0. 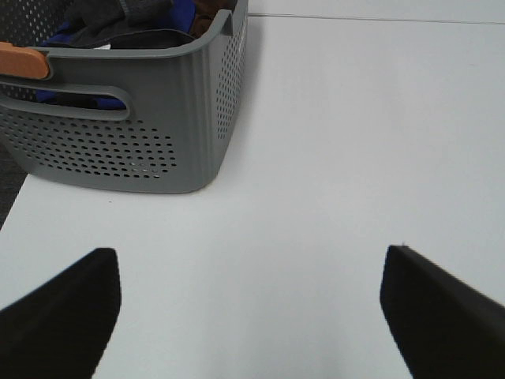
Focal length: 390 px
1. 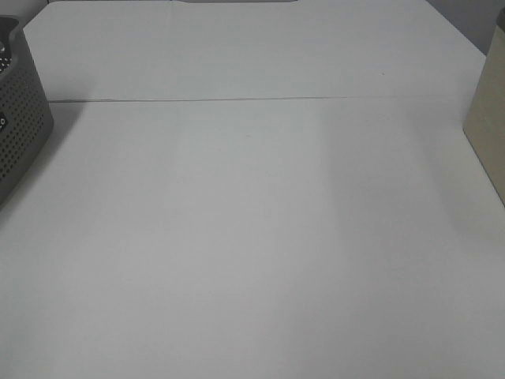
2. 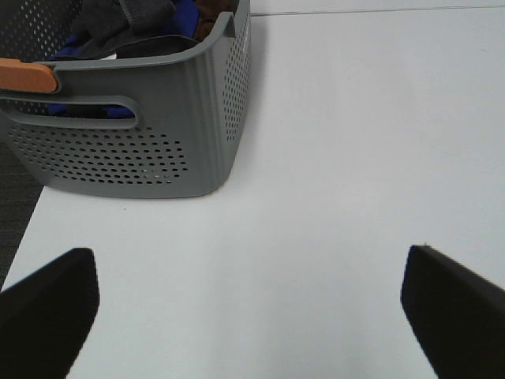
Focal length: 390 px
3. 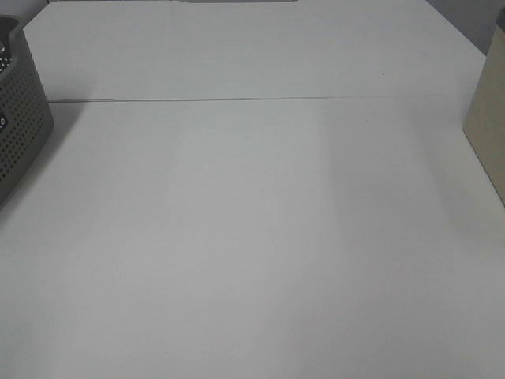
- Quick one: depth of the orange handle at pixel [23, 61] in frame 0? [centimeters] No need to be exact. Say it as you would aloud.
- twenty-nine centimetres
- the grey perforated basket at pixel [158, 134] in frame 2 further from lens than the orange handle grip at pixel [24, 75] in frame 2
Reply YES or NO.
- YES
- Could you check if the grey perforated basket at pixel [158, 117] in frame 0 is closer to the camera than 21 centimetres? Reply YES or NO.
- NO
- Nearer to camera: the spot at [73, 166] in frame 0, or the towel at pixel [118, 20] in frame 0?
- the spot at [73, 166] in frame 0
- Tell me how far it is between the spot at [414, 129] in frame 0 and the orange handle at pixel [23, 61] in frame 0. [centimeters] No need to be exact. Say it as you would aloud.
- forty-five centimetres
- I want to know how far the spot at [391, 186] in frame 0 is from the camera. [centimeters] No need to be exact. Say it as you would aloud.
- forty-six centimetres
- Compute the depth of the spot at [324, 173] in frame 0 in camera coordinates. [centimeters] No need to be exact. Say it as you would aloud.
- forty-seven centimetres
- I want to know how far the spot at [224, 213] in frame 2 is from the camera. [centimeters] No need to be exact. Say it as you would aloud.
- forty-three centimetres
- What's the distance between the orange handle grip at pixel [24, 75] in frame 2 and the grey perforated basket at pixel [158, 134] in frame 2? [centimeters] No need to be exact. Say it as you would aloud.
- eleven centimetres
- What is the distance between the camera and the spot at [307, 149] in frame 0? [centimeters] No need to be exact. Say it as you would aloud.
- forty-nine centimetres
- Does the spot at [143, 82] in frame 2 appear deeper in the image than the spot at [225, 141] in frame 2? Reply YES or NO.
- NO
